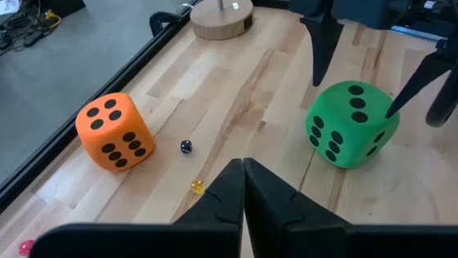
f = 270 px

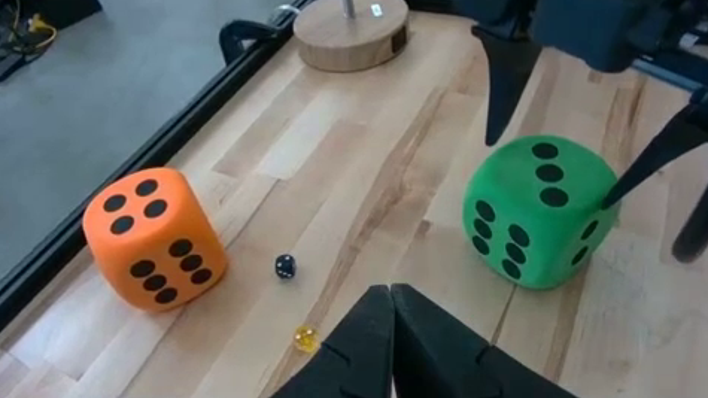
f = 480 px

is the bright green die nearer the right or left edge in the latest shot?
Right.

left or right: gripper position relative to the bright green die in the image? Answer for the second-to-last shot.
Left.

